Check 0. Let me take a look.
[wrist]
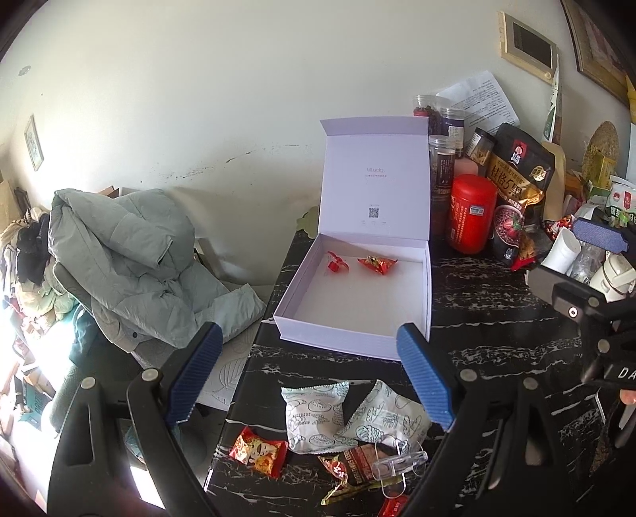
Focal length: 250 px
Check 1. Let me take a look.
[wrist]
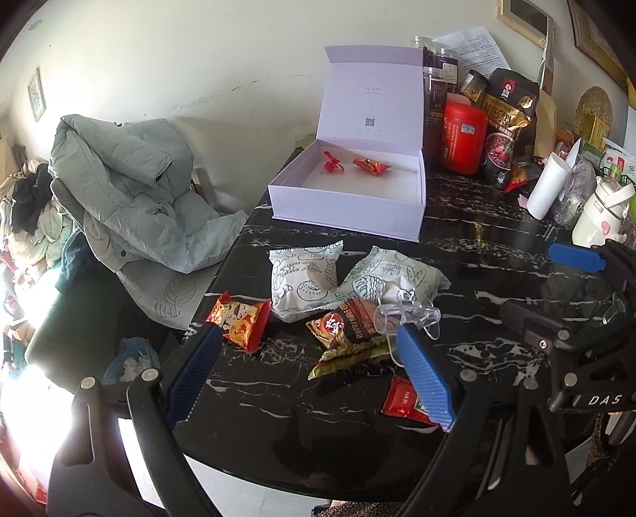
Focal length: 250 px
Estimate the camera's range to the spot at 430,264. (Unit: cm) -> roughly 28.7 cm
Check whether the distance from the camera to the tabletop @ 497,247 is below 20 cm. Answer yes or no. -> no
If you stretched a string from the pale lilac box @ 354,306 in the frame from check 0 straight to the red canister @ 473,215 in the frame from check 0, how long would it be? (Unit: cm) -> roughly 29.6 cm
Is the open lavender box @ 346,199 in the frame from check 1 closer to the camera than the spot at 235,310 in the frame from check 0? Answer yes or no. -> yes
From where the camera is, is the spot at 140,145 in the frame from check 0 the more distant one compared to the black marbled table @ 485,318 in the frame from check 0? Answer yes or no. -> yes
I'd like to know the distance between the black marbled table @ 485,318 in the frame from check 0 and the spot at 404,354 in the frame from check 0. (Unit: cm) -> roughly 35.0 cm
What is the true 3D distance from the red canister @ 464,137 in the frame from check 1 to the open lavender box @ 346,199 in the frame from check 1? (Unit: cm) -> roughly 33.3 cm
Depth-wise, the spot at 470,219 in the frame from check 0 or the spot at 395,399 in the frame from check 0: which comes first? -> the spot at 395,399 in the frame from check 0
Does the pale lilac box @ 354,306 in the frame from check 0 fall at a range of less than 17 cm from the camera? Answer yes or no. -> no
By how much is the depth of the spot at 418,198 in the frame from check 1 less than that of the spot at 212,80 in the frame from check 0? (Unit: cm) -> 14.3 cm
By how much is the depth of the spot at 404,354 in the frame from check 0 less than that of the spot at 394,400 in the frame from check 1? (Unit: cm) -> 7.4 cm
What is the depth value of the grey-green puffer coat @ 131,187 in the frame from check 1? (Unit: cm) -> roughly 58.0 cm
